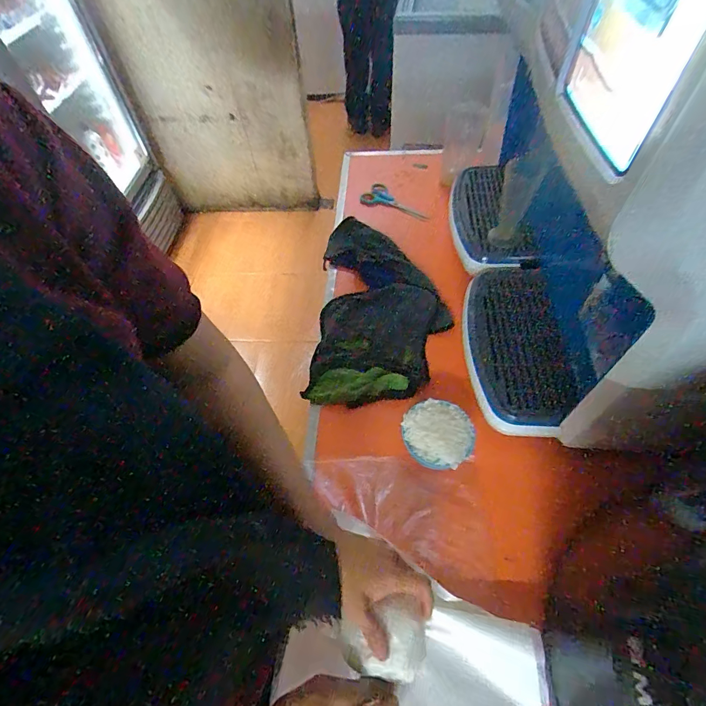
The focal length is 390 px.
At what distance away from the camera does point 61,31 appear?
137.0cm

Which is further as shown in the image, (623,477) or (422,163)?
(422,163)

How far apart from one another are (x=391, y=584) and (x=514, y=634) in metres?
0.143

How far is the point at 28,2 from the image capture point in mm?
1303

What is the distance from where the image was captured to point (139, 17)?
1.502 m

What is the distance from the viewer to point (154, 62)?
5.225 ft

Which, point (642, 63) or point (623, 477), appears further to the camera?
point (623, 477)

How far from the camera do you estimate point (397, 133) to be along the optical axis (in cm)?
79.7

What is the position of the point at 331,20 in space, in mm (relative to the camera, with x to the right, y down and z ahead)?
(-72, -1121, 1318)

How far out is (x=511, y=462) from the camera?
20.19 inches

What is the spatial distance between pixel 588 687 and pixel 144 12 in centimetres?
222.4

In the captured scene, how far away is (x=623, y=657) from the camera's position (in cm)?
37.9

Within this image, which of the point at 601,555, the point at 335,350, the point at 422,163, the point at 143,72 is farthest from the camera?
the point at 143,72

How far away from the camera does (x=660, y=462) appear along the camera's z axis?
42.8cm

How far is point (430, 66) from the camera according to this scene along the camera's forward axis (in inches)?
20.79

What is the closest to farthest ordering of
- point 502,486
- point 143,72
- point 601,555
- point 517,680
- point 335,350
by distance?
point 517,680 → point 601,555 → point 502,486 → point 335,350 → point 143,72

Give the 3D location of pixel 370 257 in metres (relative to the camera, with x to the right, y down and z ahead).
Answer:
(0.031, -0.174, 0.713)

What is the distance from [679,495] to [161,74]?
83.12 inches

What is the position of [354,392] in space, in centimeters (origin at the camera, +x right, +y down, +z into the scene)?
(0.2, 5.8, 58.3)

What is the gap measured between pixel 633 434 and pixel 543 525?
5.81 inches

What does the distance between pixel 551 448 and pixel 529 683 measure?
0.244 metres

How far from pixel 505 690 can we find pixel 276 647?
0.236 meters

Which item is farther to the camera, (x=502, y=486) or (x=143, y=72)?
(x=143, y=72)
